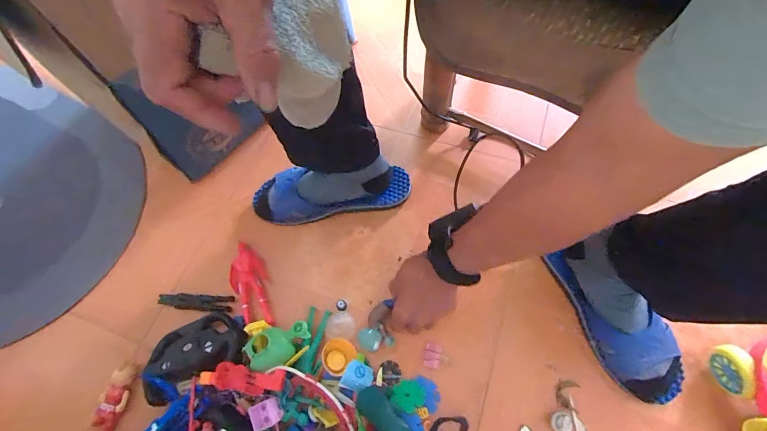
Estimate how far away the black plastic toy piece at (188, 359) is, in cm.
49.9
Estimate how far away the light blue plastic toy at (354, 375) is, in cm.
47.7
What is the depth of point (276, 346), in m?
0.467
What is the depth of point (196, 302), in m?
0.536
